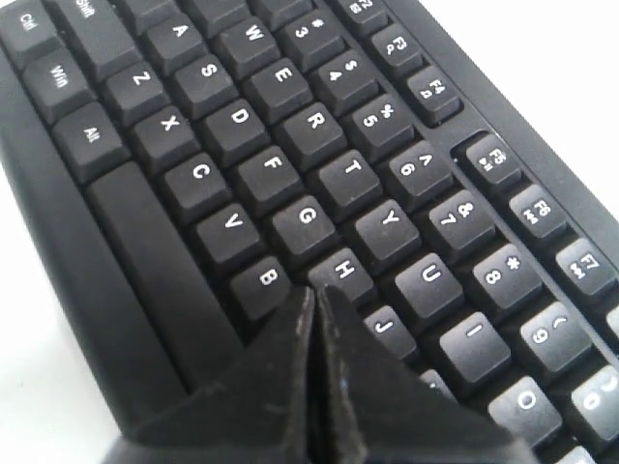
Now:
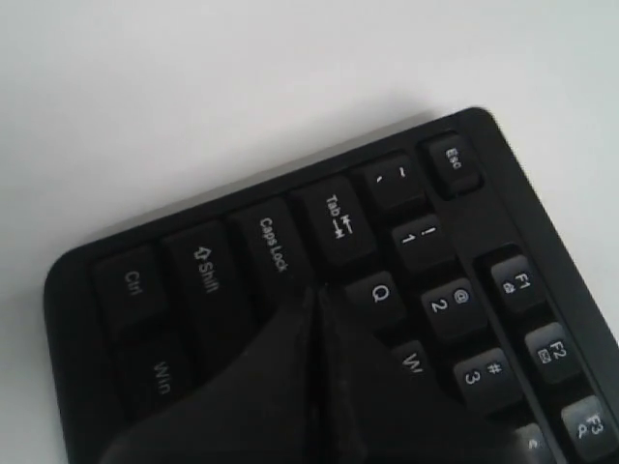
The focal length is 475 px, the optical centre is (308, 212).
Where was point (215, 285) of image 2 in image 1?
[91, 10]
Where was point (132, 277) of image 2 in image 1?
[25, 19]
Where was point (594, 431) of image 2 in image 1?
[400, 47]
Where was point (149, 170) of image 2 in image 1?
out of view
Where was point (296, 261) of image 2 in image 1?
out of view
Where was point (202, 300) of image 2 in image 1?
[82, 21]
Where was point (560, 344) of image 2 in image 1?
out of view
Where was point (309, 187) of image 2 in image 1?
out of view
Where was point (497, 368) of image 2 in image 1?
[320, 22]
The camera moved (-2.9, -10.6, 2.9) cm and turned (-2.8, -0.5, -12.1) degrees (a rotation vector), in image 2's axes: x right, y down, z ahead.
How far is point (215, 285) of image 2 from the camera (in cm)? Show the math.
In image 1: (91, 10)
Lens distortion: small
Without the rotation = (91, 10) rotated by (2.8, 0.5, 12.1) degrees = (141, -59)
Parallax in y = -59 - 285 = -344 px
Pixels from centre = -59 - 212 = -271 px
Depth = (focal length * move down - pixels from centre * move ahead) / parallax = (475 * (-10.6) - (-271) * 2.9) / (-344) = (-5035 - (-785.9)) / (-344) = -4249.1 / (-344) = 12.4 cm
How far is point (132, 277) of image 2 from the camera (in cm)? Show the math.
In image 1: (25, 19)
Lens distortion: small
Without the rotation = (25, 19) rotated by (2.8, 0.5, 12.1) degrees = (74, -64)
Parallax in y = -64 - 277 = -341 px
Pixels from centre = -64 - 212 = -276 px
Depth = (focal length * move down - pixels from centre * move ahead) / parallax = (475 * (-10.6) - (-276) * 2.9) / (-341) = (-5035 - (-800.4)) / (-341) = -4234.6 / (-341) = 12.4 cm
